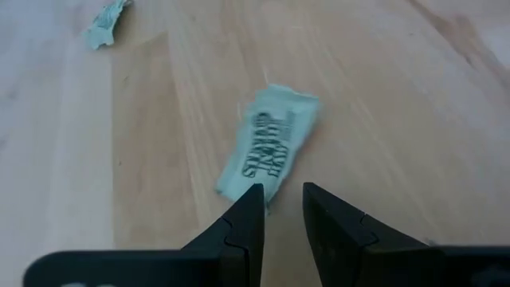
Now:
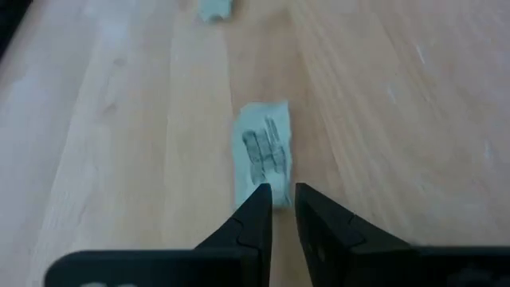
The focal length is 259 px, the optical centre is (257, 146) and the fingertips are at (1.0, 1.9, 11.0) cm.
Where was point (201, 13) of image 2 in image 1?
[89, 41]
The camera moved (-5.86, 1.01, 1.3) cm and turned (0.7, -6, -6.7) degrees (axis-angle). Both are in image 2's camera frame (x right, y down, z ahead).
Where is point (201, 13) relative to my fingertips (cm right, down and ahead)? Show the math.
Match in image 1: (89, 41)
Lens distortion: small
Without the rotation = (89, 41) rotated by (-0.7, 6, 6.7) degrees = (138, 34)
Parallax in x = 138 - 201 = -63 px
Pixels from centre = 138 - 257 = -119 px
Depth = (focal length * move right - pixels from centre * move ahead) / parallax = (259 * (-5.86) - (-119) * 1.3) / (-63) = (-1517.74 - (-154.7)) / (-63) = -1363.04 / (-63) = 21.6 cm
Right of the camera = (x - centre x) * depth / focal length = (201 - 257) * 21.6 / 259 = -4.7 cm
Down from the camera = (y - centre y) * depth / focal length = (13 - 146) * 21.6 / 259 = -11.1 cm
From the fingertips = (right, down, depth) - fingertips = (-4.7, -11.1, 21.6) - (1.0, 1.9, 11.0) = (-5.7, -13.0, 10.6) cm
Between the fingers? no
